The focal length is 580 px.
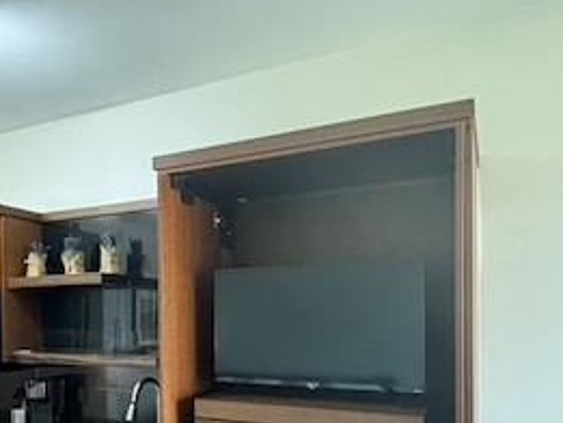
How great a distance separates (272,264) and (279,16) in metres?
0.92

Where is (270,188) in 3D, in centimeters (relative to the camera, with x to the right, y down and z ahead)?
(-6, -7, 239)

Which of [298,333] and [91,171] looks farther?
[91,171]

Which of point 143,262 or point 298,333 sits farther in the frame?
point 143,262

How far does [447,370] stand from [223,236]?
1.00m

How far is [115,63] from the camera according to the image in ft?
8.36

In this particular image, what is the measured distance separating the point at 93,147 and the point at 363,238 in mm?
1532

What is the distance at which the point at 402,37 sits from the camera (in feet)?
8.37

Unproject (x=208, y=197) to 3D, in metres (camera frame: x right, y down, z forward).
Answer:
(-0.31, -0.04, 2.32)

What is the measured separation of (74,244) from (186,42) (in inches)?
42.2

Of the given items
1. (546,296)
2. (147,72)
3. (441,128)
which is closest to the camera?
(441,128)

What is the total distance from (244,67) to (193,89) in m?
0.30

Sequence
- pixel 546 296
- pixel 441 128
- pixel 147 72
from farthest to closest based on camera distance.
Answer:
pixel 147 72 > pixel 546 296 > pixel 441 128

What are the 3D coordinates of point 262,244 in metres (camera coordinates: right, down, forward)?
(-0.10, 0.15, 2.46)

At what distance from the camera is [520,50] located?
2401 mm

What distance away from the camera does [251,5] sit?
2216 millimetres

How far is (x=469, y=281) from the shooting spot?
1661mm

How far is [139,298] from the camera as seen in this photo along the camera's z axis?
275 centimetres

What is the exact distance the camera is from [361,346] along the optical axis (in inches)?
74.1

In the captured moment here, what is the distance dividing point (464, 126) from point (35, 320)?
89.4 inches

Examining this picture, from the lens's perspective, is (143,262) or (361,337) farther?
(143,262)

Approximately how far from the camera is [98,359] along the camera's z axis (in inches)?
96.0

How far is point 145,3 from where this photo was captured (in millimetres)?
2128
